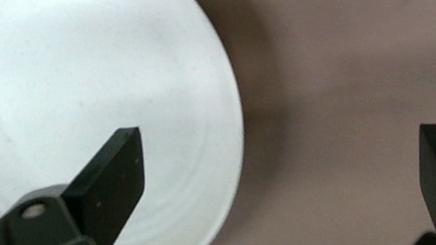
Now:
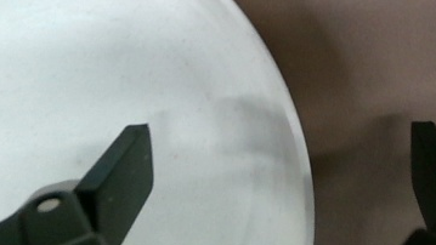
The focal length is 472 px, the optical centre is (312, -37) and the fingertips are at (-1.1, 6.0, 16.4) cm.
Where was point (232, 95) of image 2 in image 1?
[192, 59]
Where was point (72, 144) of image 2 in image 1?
[76, 91]
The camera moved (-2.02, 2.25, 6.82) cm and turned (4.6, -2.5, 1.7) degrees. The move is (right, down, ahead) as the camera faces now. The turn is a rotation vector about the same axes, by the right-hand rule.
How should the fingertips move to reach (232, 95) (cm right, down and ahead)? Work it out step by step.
Same point in image 1: (192, 59)
Lens distortion: small
With the camera's turn undone = (192, 59) rotated by (-4.6, 2.5, -1.7) degrees = (215, 101)
Parallax in x = 215 - 232 = -17 px
Pixels from centre = 215 - 312 = -97 px
Depth = (focal length × move right - pixels from centre × move ahead) / parallax = (472 × (-2.02) - (-97) × 6.82) / (-17) = (-953.44 - (-661.54)) / (-17) = -291.9 / (-17) = 17.2 cm
Right of the camera = (x - centre x) × depth / focal length = (232 - 312) × 17.2 / 472 = -2.9 cm
Down from the camera = (y - centre y) × depth / focal length = (95 - (-37)) × 17.2 / 472 = 4.8 cm
From the fingertips = (right, down, depth) - fingertips = (-2.9, 4.8, 17.2) - (-1.1, 6.0, 16.4) = (-1.8, -1.2, 0.8) cm
Would the fingertips close on that exact spot? maybe
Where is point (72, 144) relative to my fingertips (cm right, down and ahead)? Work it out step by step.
Same point in image 1: (76, 91)
Lens distortion: small
With the camera's turn undone = (76, 91) rotated by (-4.6, 2.5, -1.7) degrees = (100, 136)
Parallax in x = 100 - 72 = 28 px
Pixels from centre = 100 - 312 = -212 px
Depth = (focal length × move right - pixels from centre × move ahead) / parallax = (472 × (-2.02) - (-212) × 6.82) / 28 = (-953.44 - (-1445.84)) / 28 = 492.4 / 28 = 17.6 cm
Right of the camera ≈ -9.1 cm
Down from the camera ≈ 6.9 cm
From the fingertips = (right, down, depth) - fingertips = (-9.1, 6.9, 17.6) - (-1.1, 6.0, 16.4) = (-8.0, 0.9, 1.2) cm
Would the fingertips close on that exact spot? no
